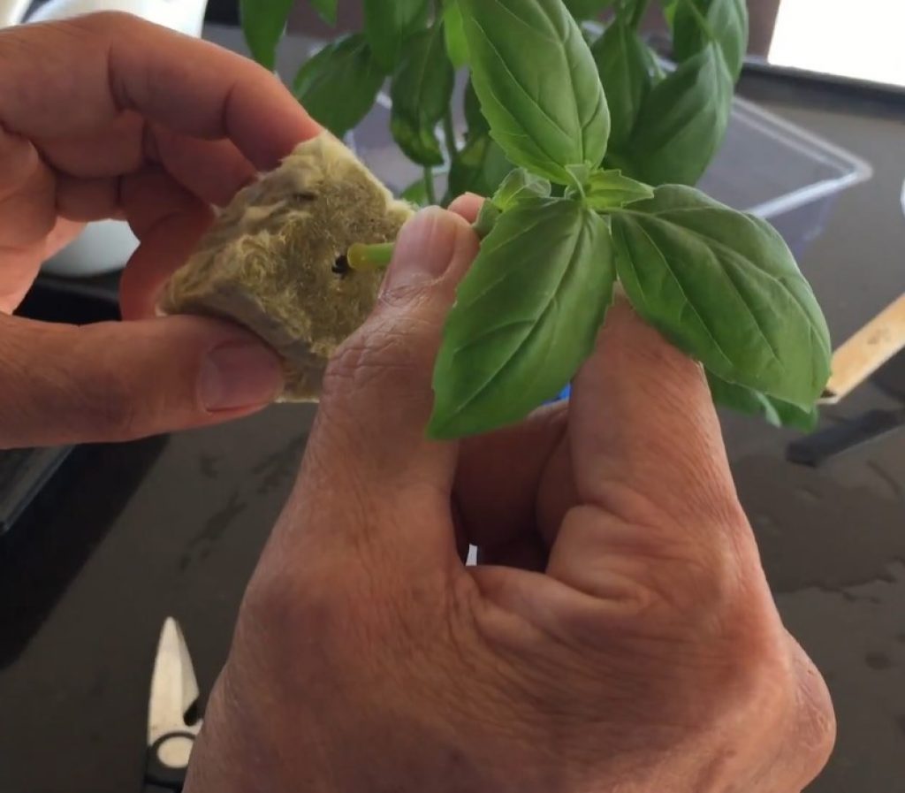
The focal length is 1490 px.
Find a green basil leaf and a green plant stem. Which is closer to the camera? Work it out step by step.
Green basil leaf: pixel (523, 316), depth ≈ 25.8 cm
Green plant stem: pixel (387, 249), depth ≈ 32.1 cm
Comparison: 25.8 < 32.1
Closer to the camera: green basil leaf
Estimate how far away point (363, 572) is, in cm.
26.0
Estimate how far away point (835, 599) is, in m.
0.46
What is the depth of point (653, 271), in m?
0.27
